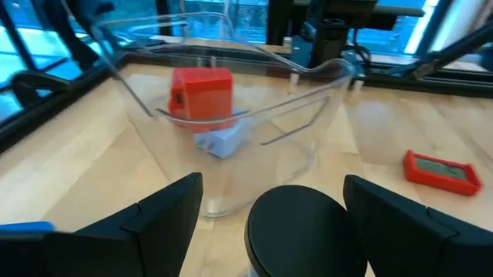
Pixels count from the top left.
### In a mirrored, selfie-style preview of this shot, which way from the red cube seen at column 202, row 94 is the black round spool: left or right?
left

### Of the light-blue block seen at column 219, row 140 and the black round spool, how many sit further right in the photo than the black round spool: none or one?
none

### Turn the image a quarter turn anticlockwise: which of the black round spool or the red cube seen at column 202, row 94 is then nearer the right-hand edge?
the black round spool

### A gripper starting at the camera moves straight at a fixed speed. Which of the black round spool or the light-blue block seen at column 219, row 140 takes less time to reach?
the black round spool

### If a robot cleared objects in order of distance from the camera, nearest first, would the black round spool be cleared before the light-blue block seen at column 219, row 140?
yes

